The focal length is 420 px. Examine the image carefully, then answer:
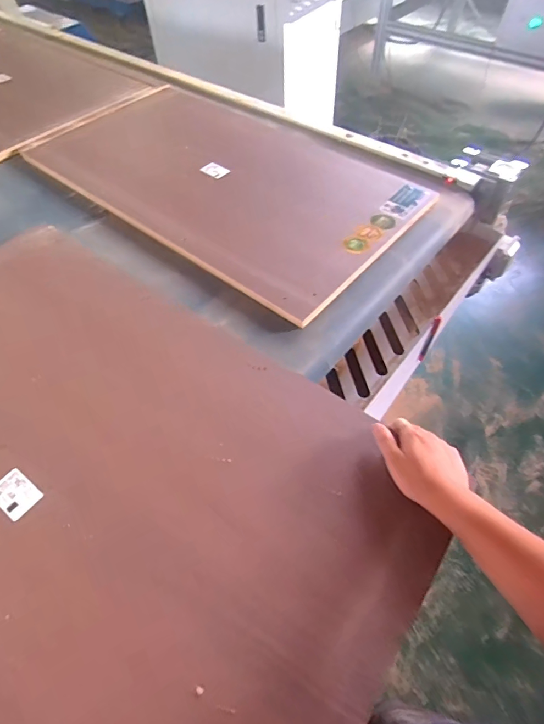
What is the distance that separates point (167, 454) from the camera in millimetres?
556

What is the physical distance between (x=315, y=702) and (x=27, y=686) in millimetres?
281

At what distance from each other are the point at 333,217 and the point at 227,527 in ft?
2.058

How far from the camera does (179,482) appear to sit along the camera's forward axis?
1.748ft

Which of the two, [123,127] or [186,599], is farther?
[123,127]

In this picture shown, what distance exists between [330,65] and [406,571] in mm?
2306

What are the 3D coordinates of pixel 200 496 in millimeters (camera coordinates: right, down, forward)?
(-87, 166, 523)

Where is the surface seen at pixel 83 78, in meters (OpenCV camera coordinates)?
(-0.580, -0.872, 1.308)

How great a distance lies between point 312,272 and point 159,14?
180.9cm

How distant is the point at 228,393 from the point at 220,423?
2.08 inches

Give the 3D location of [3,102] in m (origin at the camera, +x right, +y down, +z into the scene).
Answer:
(-0.765, -0.738, 1.212)

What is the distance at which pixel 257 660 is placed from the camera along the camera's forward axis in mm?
428

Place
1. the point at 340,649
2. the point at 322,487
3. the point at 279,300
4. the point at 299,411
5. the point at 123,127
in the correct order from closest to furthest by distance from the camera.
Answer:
the point at 340,649
the point at 322,487
the point at 299,411
the point at 279,300
the point at 123,127

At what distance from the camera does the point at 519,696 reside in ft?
3.783

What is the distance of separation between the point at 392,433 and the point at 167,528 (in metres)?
0.303

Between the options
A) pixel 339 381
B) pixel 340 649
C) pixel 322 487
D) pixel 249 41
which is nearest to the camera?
pixel 340 649

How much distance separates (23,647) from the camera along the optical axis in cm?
43.7

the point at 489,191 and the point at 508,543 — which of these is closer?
the point at 508,543

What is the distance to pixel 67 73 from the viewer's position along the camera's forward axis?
1.324 metres

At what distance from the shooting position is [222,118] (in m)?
1.141

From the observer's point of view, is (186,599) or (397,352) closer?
(186,599)

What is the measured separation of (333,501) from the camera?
531 millimetres

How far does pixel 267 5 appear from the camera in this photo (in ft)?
5.257
